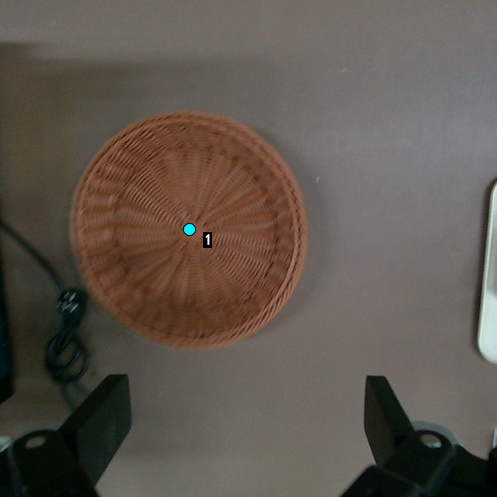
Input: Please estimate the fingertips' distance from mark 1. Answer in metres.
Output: 0.393
